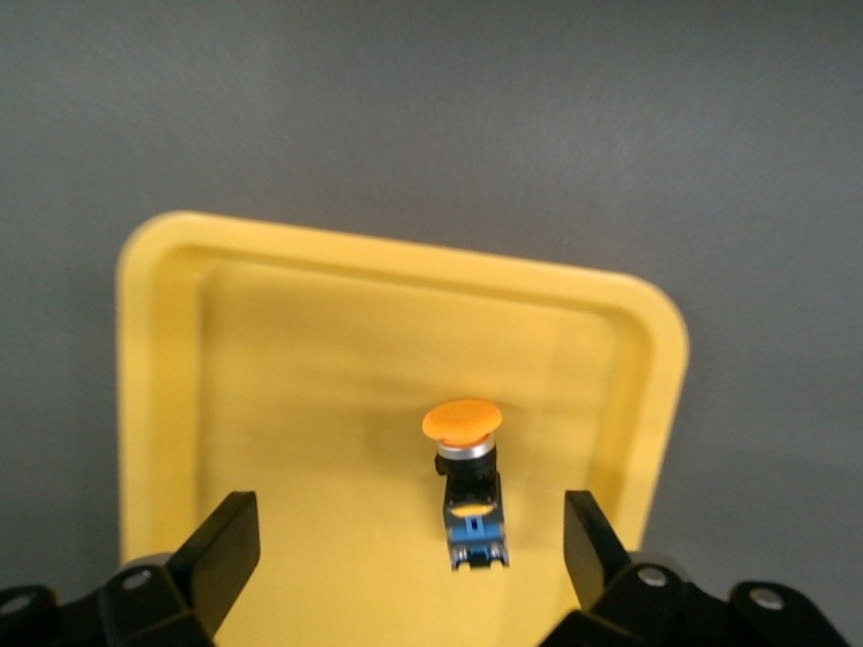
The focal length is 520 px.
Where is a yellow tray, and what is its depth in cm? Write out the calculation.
Position in the image: (289, 353)
Edge pixels: (120, 417), (653, 489)
Size in pixels = √((653 − 120)² + (489 − 417)²) = 538 px
True size ≈ 26.7 cm
Depth = focal length × true size / size in pixels = 520 × 26.7 / 538 = 25.8 cm
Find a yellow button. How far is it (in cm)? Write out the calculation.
Position in the image: (460, 423)
Edge pixels: (422, 423), (499, 423)
Size in pixels = 499 − 422 = 77 px
True size ≈ 3.7 cm
Depth = focal length × true size / size in pixels = 520 × 3.7 / 77 = 25.0 cm
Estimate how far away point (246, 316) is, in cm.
27.5
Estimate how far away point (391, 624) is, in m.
0.312
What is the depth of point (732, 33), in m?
0.228
